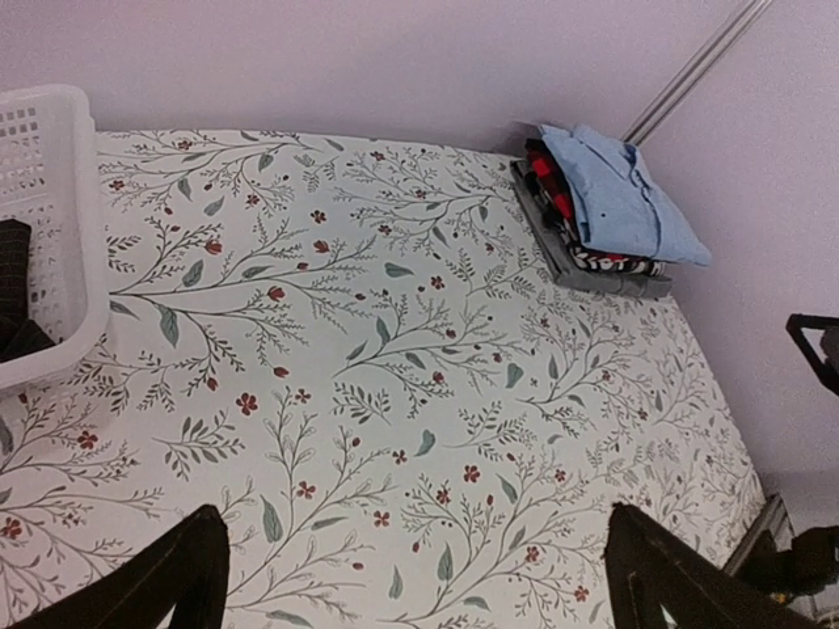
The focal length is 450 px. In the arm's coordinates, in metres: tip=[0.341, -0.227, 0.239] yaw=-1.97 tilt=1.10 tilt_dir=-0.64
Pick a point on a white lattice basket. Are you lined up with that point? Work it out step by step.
White lattice basket: at (47, 140)
Where the gripper would land, going straight down: (270, 555)
Offset right in the picture: about -0.274 m
Offset up in the picture: about 0.269 m
Picture right, in the arm's axes = (cos(yaw), sin(yaw)) = (cos(-1.97), sin(-1.97)) = (-0.389, -0.921)
Picture up, in the arm's axes = (-sin(yaw), cos(yaw)) = (0.921, -0.389)
Move = offset right * picture right + offset up * picture up = -0.274 * (-0.389, -0.921) + 0.269 * (0.921, -0.389) = (0.354, 0.148) m
Target = tip + move = (0.341, -0.227) + (0.354, 0.148) = (0.695, -0.079) m
Length of the move = sqrt(0.354^2 + 0.148^2) = 0.384 m
Lined up (within 0.02 m)? 0.384 >= 0.02, so no
